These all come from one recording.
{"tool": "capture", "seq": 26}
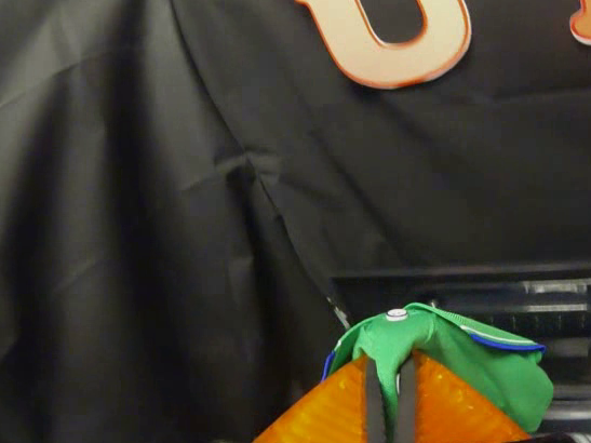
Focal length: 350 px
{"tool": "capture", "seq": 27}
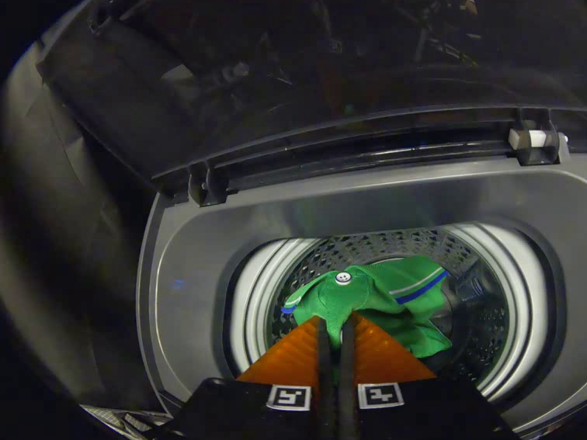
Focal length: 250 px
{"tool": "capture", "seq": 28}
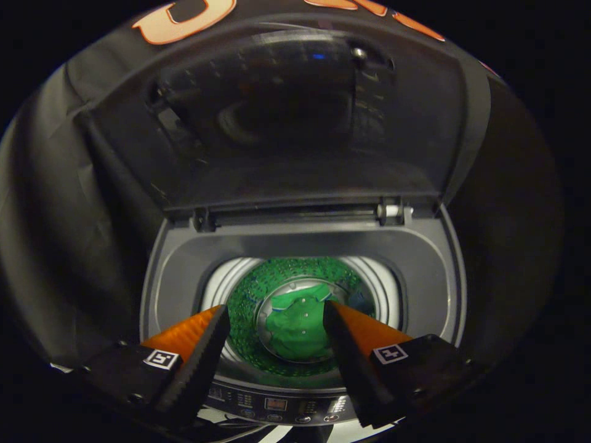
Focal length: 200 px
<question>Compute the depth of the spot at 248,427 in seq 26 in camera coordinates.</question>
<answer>The camera is 773 millimeters from the spot at 248,427 in seq 26.</answer>
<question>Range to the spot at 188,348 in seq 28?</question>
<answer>Looks like 72 millimeters.</answer>
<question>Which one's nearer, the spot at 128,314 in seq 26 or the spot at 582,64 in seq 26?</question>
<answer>I'd say the spot at 582,64 in seq 26.</answer>
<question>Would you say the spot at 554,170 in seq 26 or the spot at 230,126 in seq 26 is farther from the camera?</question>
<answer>My answer is the spot at 230,126 in seq 26.</answer>
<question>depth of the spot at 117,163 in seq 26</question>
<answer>It's about 673 millimeters away.</answer>
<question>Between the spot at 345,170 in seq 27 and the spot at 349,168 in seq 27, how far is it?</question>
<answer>About 3 millimeters apart.</answer>
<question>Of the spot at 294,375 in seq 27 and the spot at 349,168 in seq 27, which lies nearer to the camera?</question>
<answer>It looks like the spot at 294,375 in seq 27 is nearer.</answer>
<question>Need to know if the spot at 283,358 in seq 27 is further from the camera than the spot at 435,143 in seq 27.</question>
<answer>no</answer>
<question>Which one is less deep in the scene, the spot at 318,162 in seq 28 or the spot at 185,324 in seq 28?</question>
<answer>That would be the spot at 185,324 in seq 28.</answer>
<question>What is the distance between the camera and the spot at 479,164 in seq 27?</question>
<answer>Approximately 114 millimeters.</answer>
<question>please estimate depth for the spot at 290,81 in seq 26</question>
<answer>It's roughly 683 millimeters from the lens.</answer>
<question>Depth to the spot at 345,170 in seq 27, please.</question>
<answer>About 157 millimeters.</answer>
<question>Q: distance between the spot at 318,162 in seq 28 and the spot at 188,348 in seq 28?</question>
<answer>Looks like 200 millimeters.</answer>
